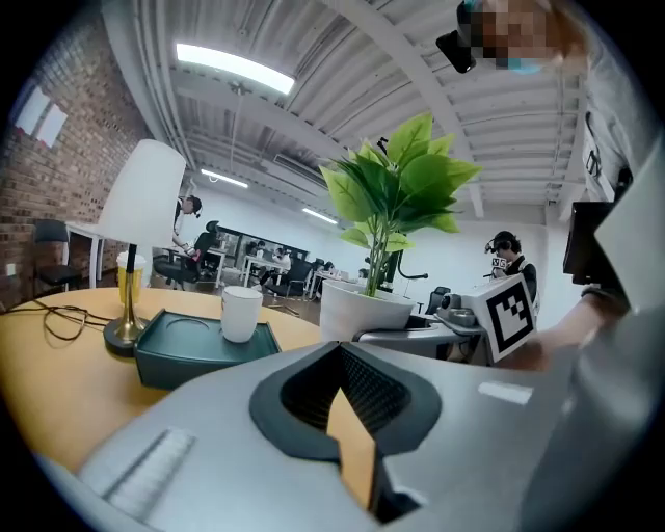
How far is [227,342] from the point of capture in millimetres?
239

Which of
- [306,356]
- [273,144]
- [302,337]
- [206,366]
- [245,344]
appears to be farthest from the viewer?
[273,144]

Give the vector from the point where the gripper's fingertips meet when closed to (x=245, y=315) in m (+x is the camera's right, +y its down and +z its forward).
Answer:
(-0.165, 0.035, 0.135)

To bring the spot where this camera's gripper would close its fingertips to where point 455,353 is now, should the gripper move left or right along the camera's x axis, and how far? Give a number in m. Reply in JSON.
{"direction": "right", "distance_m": 0.089}

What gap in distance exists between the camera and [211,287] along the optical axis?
2.675 meters

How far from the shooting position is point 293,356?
84 millimetres

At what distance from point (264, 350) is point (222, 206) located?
5472mm

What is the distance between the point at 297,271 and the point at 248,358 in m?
2.601

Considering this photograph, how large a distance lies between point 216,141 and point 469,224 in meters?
5.362

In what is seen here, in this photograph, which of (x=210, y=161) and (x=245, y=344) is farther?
(x=210, y=161)

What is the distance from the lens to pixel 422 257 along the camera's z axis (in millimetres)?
3372

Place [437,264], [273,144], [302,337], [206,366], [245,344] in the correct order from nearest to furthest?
[206,366] < [245,344] < [302,337] < [273,144] < [437,264]

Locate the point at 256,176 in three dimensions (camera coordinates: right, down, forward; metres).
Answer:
(-2.351, -2.619, 3.987)

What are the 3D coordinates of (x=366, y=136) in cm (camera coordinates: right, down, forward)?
(45.9, -195.1, 197.9)

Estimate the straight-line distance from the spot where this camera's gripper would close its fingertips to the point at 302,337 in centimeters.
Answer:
45.6

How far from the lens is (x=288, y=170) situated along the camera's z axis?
282.1cm

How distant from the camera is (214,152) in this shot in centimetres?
235.4

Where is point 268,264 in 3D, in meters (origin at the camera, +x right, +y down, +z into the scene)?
(-1.488, -0.009, 3.314)

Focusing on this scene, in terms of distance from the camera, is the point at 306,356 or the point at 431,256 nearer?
the point at 306,356

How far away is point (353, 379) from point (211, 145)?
4.153 meters

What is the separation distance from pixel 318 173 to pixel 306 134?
1.312 m

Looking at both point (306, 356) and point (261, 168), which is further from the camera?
point (261, 168)

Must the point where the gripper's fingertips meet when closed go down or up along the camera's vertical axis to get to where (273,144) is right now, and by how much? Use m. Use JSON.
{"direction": "up", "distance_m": 2.403}

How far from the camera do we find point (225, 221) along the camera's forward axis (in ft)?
13.951

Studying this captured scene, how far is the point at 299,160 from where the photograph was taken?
9.645 feet

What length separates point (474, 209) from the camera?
259.4cm

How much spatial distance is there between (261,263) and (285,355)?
352.6cm
